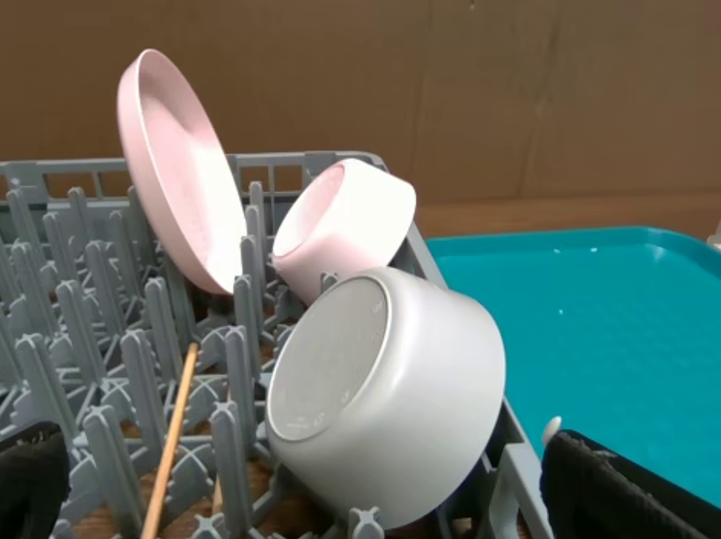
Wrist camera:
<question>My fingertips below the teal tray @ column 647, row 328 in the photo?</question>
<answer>Yes.</answer>
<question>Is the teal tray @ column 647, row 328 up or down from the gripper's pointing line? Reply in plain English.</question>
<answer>To aim directly at the teal tray @ column 647, row 328, the end effector must shift, in its own frame, down.</answer>
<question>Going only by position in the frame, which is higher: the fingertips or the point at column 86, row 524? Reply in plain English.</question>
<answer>The fingertips are higher in the frame.</answer>
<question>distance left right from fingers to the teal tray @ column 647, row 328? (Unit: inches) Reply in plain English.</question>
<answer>I need to move sideways to line up with the teal tray @ column 647, row 328, and the move is 10.6in to the right.</answer>
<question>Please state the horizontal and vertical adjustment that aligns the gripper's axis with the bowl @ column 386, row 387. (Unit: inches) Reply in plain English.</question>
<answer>The sideways and vertical offset from the gripper's axis to the bowl @ column 386, row 387 is 1.1in to the right and 1.7in down.</answer>
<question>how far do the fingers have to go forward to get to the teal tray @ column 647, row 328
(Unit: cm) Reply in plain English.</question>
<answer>The gripper's remaining advance to be level with the teal tray @ column 647, row 328 is 26.1cm.</answer>
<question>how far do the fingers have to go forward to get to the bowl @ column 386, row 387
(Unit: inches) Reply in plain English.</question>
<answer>In the gripper's forward direction, the gap from the tips to the bowl @ column 386, row 387 measures 2.9in.</answer>
